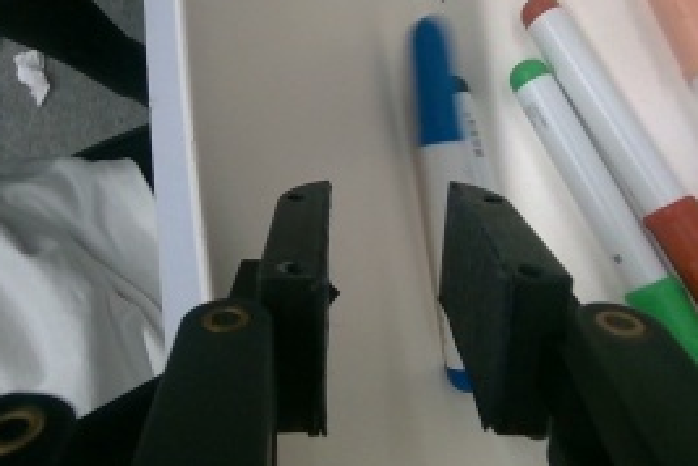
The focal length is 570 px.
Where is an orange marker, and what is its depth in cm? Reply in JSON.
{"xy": [667, 210], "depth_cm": 18.1}
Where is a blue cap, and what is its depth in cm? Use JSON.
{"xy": [437, 116], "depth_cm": 21.3}
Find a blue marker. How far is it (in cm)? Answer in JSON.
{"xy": [445, 166], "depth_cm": 21.0}
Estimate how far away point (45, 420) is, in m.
0.06
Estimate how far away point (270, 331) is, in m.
0.07
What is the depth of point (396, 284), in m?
0.19
